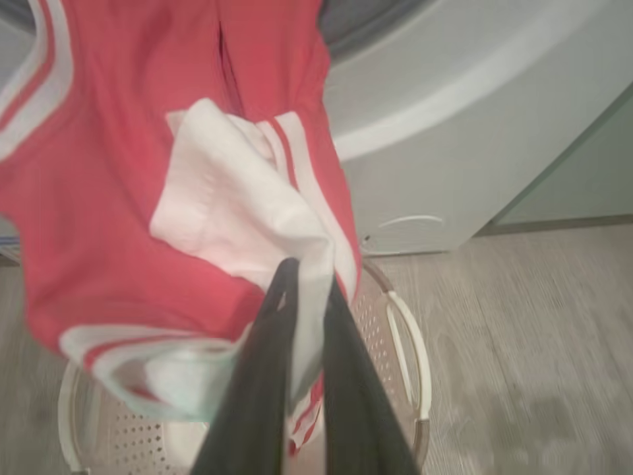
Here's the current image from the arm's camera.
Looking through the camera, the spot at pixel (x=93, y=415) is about 28.1 cm away.
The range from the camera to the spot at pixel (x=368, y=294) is 36.7 cm.
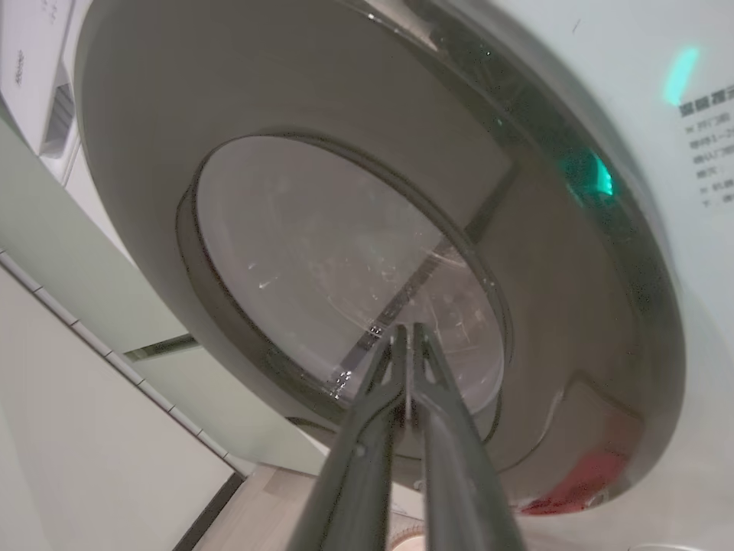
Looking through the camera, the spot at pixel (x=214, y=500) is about 109.8 cm away.
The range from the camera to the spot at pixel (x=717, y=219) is 16.1 cm.
